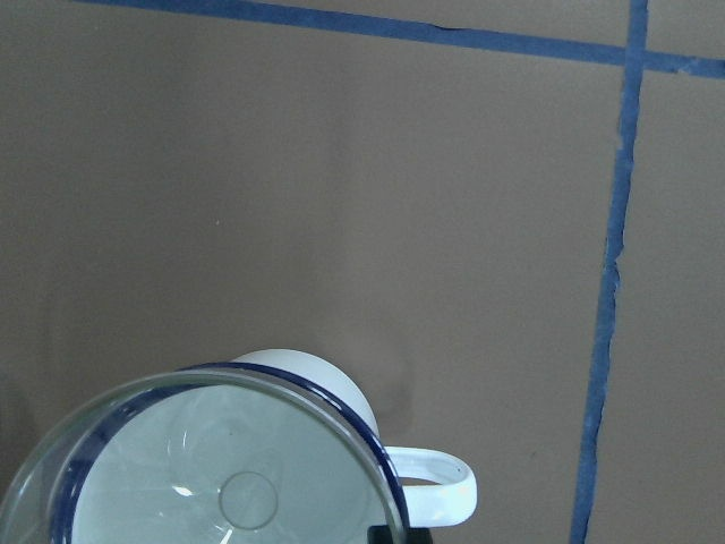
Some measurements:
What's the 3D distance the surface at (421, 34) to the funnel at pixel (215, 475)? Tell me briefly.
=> Around 22.1cm, point to point.
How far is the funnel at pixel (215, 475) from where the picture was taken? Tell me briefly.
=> The depth is 19.0cm.
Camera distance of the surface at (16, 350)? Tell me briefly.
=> The surface at (16, 350) sits about 25.7cm away.
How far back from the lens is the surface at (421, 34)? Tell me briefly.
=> 26.3cm.
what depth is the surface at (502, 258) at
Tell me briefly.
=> 26.1cm from the camera.
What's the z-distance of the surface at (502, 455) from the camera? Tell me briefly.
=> Its depth is about 25.9cm.
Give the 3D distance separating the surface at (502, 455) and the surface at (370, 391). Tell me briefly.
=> 7.2cm
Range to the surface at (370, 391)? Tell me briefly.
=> I'd estimate 25.9cm.
